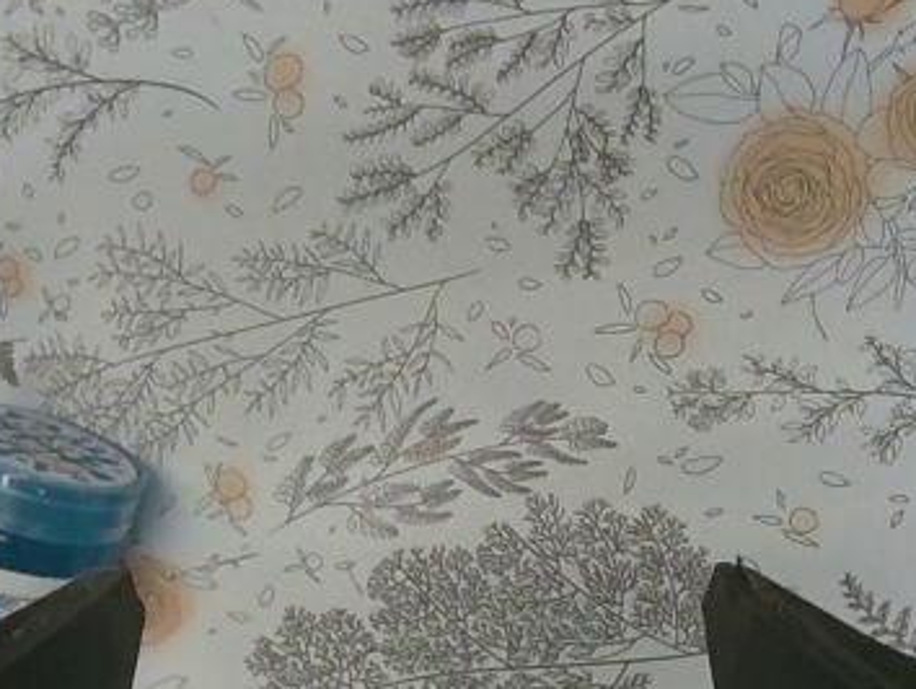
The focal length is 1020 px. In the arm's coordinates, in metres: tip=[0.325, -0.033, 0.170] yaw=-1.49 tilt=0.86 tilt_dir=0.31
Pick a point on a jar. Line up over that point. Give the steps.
Jar: at (24, 498)
Going straight down, the gripper lands at: (563, 498)
Offset right in the picture ≈ -0.141 m
Offset up in the picture ≈ 0.001 m
Picture right, in the arm's axes = (cos(yaw), sin(yaw)) = (cos(-1.49), sin(-1.49)) = (0.081, -0.997)
Picture up, in the arm's axes = (-sin(yaw), cos(yaw)) = (0.997, 0.081)
Move = offset right × picture right + offset up × picture up = -0.141 × (0.081, -0.997) + 0.001 × (0.997, 0.081) = (-0.010, 0.141) m
Goal = tip + move = (0.325, -0.033) + (-0.010, 0.141) = (0.315, 0.108) m
Distance to move = √((-0.010)² + 0.141²) = 0.141 m
Lined up already (within 0.02 m)? 0.141 ≥ 0.02, so no
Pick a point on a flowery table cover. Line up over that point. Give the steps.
Flowery table cover: at (547, 218)
Going straight down, the gripper lands at: (563, 498)
Offset right in the picture ≈ -0.005 m
Offset up in the picture ≈ 0.082 m
Picture right, in the arm's axes = (cos(yaw), sin(yaw)) = (cos(-1.49), sin(-1.49)) = (0.081, -0.997)
Picture up, in the arm's axes = (-sin(yaw), cos(yaw)) = (0.997, 0.081)
Move = offset right × picture right + offset up × picture up = -0.005 × (0.081, -0.997) + 0.082 × (0.997, 0.081) = (0.081, 0.012) m
Goal = tip + move = (0.325, -0.033) + (0.081, 0.012) = (0.406, -0.021) m
Distance to move = √(0.081² + 0.012²) = 0.082 m
Lined up already (within 0.02 m)? 0.082 ≥ 0.02, so no
